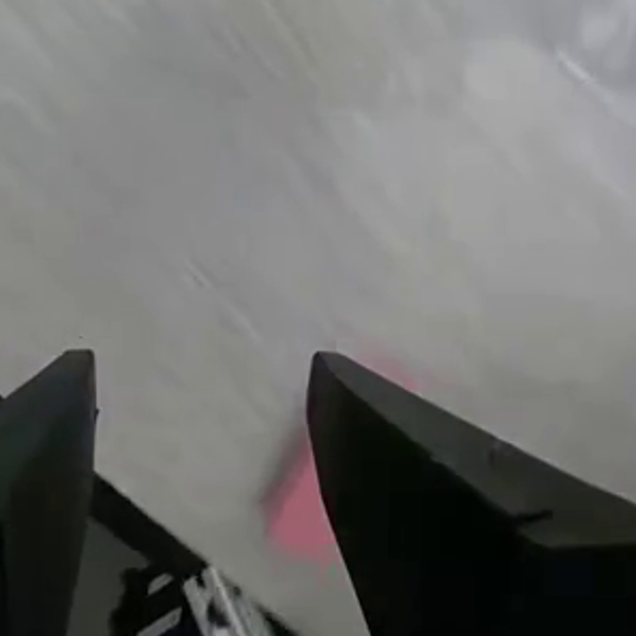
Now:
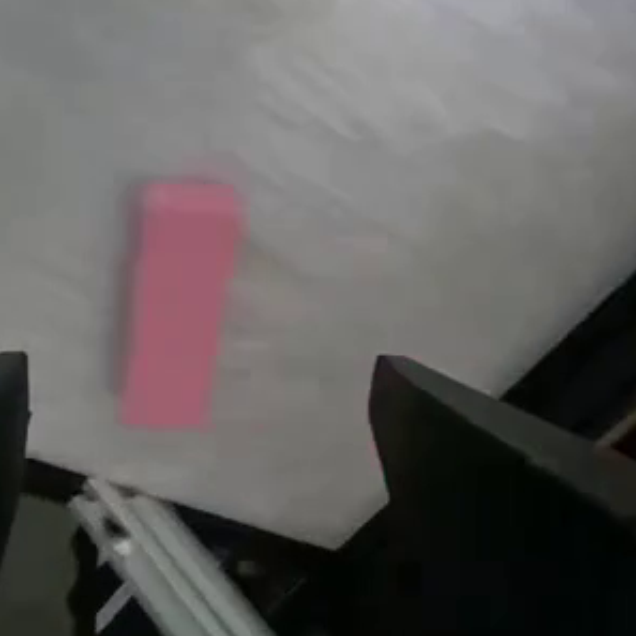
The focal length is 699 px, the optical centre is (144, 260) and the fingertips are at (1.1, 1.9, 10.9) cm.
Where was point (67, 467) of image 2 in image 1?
[193, 551]
